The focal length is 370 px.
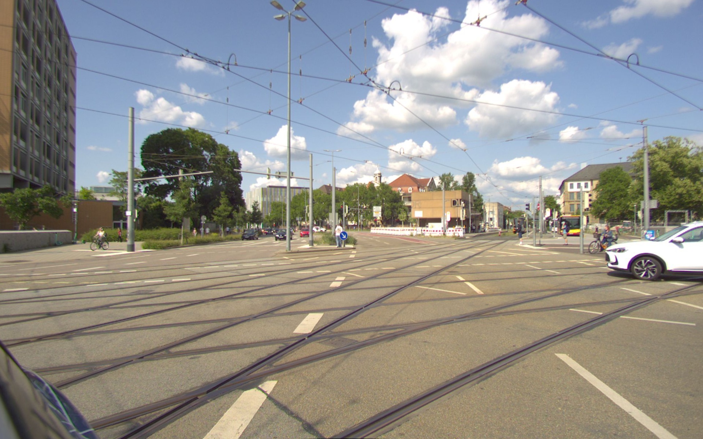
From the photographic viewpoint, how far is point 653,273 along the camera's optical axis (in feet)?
33.1

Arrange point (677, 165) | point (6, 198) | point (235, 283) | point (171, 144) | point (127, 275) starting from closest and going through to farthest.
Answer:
point (235, 283) → point (127, 275) → point (6, 198) → point (171, 144) → point (677, 165)

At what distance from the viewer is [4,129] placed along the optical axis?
1591 inches

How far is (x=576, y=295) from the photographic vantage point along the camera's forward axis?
320 inches

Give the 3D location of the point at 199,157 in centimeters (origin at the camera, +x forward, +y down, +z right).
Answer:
(6565, -1069, -2637)

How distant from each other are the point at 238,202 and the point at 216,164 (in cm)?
889

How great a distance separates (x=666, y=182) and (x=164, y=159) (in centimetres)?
10707

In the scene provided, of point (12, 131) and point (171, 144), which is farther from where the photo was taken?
point (171, 144)

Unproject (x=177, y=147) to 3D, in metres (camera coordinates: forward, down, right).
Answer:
(65.13, -12.23, -30.11)

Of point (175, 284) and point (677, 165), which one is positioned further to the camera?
point (677, 165)

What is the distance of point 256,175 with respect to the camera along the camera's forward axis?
29.1 meters

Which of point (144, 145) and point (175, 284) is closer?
point (175, 284)

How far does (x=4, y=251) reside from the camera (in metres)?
24.5

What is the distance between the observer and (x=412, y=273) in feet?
40.8

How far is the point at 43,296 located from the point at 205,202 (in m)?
58.6

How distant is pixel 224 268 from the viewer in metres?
14.8

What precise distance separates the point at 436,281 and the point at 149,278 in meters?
9.02

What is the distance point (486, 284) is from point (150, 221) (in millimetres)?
69546

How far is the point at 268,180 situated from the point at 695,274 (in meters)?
25.4

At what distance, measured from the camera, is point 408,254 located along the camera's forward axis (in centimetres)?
2196

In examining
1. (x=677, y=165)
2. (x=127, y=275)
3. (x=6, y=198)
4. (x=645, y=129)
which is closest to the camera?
(x=127, y=275)

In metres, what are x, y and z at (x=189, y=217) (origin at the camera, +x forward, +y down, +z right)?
(36.35, -0.12, -15.59)

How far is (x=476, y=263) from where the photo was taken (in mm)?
16189
